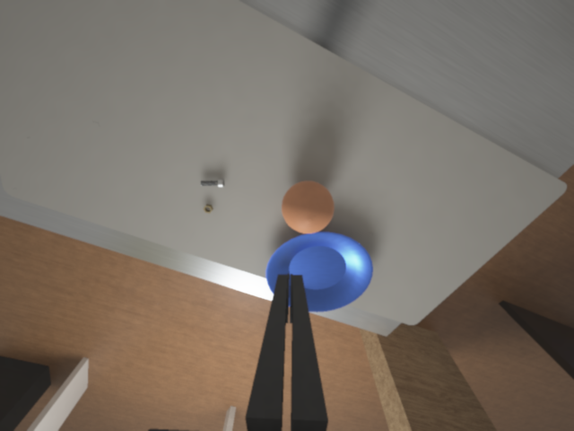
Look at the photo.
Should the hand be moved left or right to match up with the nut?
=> left
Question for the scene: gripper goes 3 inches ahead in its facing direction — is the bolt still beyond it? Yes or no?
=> yes
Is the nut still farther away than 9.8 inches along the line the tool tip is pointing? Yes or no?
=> no
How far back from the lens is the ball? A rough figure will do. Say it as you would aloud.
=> eight inches
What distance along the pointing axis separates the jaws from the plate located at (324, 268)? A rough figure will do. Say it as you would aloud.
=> five inches
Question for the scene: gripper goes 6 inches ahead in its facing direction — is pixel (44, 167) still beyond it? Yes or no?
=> no
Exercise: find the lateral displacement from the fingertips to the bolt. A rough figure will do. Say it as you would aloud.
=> three inches left
